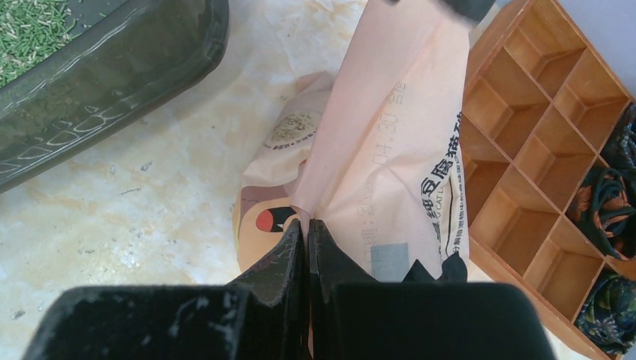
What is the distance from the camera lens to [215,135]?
0.945ft

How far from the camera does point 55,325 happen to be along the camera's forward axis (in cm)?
3.1

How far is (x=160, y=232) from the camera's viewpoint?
27.5cm

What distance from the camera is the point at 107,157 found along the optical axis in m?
0.264

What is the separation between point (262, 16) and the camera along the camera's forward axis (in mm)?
300

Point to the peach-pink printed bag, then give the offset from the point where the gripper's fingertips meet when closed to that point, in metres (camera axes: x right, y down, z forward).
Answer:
[374,157], offset (0.030, -0.032, 0.002)

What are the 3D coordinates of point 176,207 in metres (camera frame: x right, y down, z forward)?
(-0.122, 0.022, 0.279)

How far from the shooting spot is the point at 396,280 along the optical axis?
0.488 feet

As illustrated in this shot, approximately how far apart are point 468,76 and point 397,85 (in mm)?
218

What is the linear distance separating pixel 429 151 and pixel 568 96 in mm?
365

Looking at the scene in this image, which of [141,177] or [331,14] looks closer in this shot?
[141,177]

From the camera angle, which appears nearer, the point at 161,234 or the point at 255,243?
the point at 255,243

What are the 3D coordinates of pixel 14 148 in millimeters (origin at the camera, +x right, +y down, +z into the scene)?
(-173, -19, 182)

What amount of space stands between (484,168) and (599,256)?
0.539 feet

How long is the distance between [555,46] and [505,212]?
0.200 metres

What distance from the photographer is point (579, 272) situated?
367 mm

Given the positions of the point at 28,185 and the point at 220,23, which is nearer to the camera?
the point at 220,23

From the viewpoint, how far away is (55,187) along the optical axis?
0.833ft
